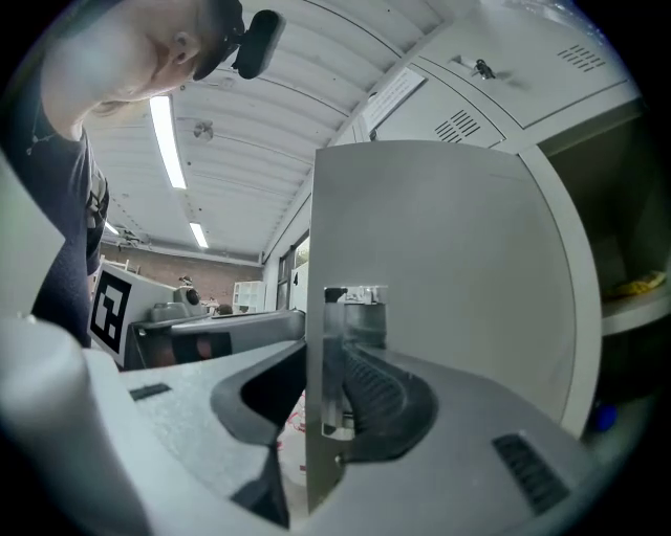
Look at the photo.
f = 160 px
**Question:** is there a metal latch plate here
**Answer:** yes

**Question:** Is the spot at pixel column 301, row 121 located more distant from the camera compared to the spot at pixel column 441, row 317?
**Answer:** yes

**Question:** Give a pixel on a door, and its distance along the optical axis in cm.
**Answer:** column 441, row 262, 10.3cm

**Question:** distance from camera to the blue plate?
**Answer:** not visible

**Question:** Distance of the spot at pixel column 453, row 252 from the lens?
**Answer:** 10.2cm

